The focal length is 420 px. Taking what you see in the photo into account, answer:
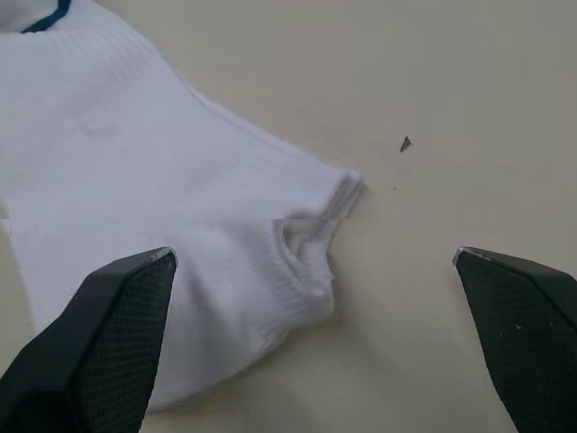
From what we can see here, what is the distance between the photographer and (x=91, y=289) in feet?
0.231

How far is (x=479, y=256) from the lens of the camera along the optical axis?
0.094 meters

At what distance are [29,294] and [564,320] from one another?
0.147 m

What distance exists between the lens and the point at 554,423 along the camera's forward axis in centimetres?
6.7

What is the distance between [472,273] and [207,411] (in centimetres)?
7.5

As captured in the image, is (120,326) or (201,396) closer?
(120,326)

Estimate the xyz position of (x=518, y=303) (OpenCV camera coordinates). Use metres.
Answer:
(0.042, 0.016, 0.077)

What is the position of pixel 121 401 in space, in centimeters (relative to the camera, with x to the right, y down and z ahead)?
(-2.7, 3.0, 6.8)

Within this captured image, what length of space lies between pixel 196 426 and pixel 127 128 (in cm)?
10.6

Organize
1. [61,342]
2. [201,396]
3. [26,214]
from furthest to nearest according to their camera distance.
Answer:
[26,214] → [201,396] → [61,342]

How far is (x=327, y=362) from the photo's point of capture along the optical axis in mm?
114

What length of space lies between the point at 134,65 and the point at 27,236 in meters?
0.080

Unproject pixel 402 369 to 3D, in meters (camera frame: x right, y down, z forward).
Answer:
(0.031, 0.041, 0.113)

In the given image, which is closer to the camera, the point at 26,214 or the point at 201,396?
the point at 201,396

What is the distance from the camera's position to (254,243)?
112mm

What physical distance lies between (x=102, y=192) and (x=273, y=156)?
6.1 centimetres

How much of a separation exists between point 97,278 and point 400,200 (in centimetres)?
9.2

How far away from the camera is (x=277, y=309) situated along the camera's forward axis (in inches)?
4.29

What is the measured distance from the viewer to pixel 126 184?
0.143 metres

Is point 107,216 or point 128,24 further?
point 128,24

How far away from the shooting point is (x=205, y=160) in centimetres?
13.9

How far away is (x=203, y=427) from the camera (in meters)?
0.107

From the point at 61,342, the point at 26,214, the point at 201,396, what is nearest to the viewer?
the point at 61,342
